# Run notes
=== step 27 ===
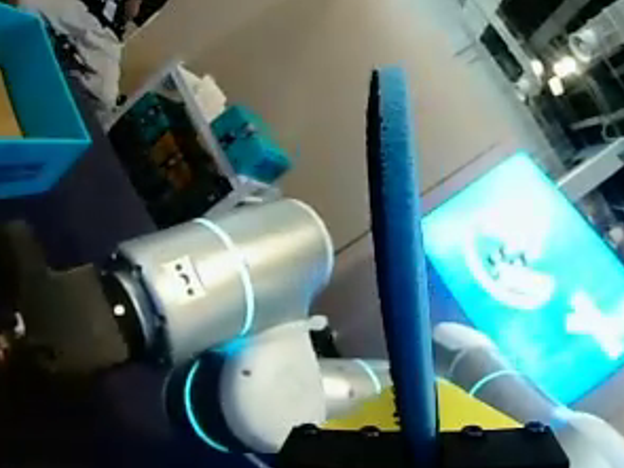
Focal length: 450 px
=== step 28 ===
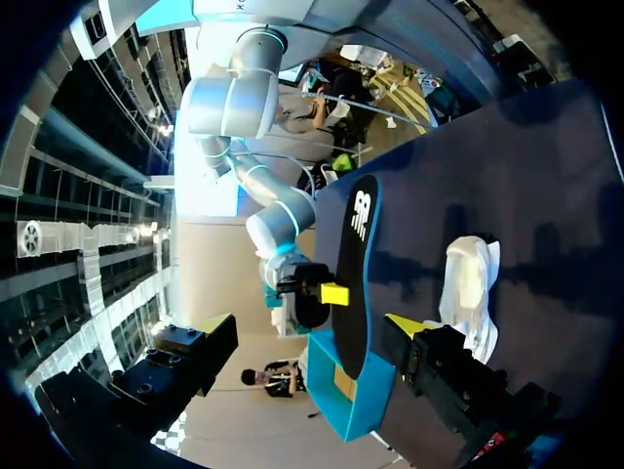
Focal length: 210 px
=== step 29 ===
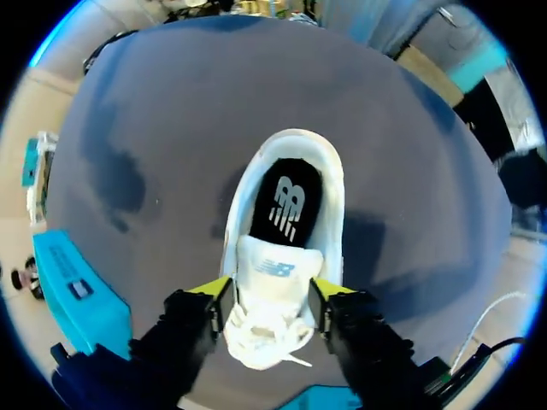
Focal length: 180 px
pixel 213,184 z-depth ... 0.2 meters.
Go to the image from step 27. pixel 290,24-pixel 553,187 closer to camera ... Pixel 553,187.
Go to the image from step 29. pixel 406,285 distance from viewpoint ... 0.2 meters.
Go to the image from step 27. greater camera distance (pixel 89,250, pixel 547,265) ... Pixel 547,265.
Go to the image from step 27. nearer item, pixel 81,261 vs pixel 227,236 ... Pixel 227,236.
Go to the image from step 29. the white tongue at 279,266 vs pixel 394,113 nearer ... The white tongue at 279,266.
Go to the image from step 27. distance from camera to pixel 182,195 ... 2.1 meters.
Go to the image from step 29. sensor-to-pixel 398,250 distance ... 0.2 meters.
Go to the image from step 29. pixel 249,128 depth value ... 0.2 meters.
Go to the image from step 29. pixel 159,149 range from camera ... 0.2 meters.
